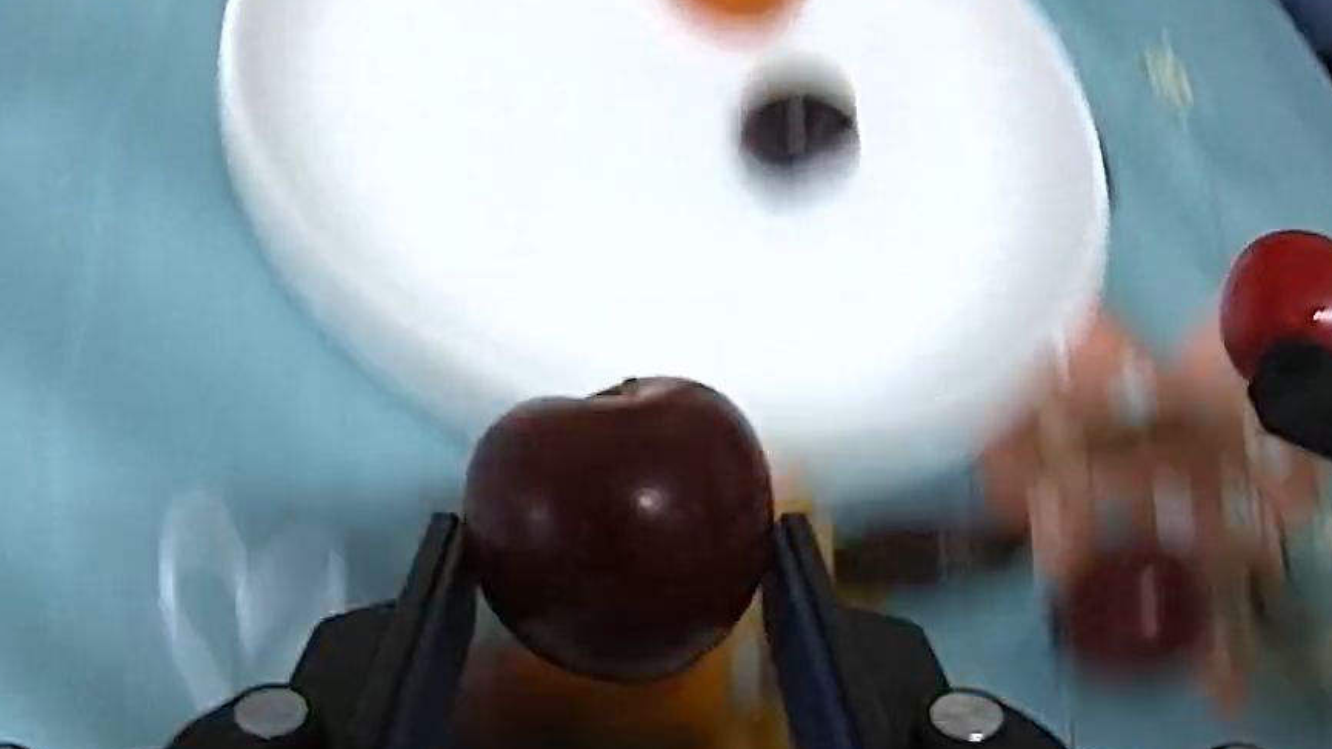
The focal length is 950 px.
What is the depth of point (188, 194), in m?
0.228
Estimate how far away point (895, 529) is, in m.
0.221
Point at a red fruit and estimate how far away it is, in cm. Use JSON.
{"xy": [1294, 286], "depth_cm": 13.4}
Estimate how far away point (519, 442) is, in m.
0.111
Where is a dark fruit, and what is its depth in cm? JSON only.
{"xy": [619, 515], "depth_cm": 10.4}
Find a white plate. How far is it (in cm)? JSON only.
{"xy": [482, 126], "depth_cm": 25.5}
